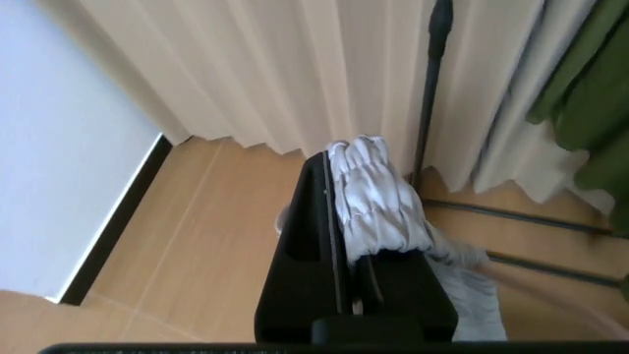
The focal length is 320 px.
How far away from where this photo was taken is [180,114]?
1508 millimetres

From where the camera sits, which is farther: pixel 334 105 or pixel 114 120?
pixel 114 120

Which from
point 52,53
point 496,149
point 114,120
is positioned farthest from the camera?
point 114,120

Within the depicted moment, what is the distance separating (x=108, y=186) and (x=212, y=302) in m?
0.757

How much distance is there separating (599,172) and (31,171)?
172.0cm

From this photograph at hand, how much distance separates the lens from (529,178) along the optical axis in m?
1.039

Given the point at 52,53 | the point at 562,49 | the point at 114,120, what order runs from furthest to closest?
the point at 114,120 → the point at 52,53 → the point at 562,49

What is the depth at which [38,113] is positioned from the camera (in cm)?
116.1

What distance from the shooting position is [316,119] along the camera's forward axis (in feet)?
3.863

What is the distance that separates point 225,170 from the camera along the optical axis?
1.521 metres

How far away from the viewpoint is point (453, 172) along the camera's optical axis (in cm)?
110.4

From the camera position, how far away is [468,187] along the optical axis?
118.5 cm

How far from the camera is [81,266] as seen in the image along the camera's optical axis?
55.36 inches

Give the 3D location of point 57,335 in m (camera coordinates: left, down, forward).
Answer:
(1.055, 0.667, 1.331)

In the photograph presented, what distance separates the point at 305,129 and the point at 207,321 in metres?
0.811

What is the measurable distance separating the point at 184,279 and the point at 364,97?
1.008 meters

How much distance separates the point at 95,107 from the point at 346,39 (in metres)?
1.139

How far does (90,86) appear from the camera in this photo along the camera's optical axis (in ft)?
4.291

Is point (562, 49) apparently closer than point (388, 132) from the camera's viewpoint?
Yes

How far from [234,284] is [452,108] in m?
0.994

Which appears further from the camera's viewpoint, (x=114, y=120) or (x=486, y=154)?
(x=114, y=120)

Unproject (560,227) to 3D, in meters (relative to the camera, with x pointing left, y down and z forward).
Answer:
(-0.833, 0.169, 1.051)

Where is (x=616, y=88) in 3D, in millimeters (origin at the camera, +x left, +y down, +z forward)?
(-552, -158, 570)
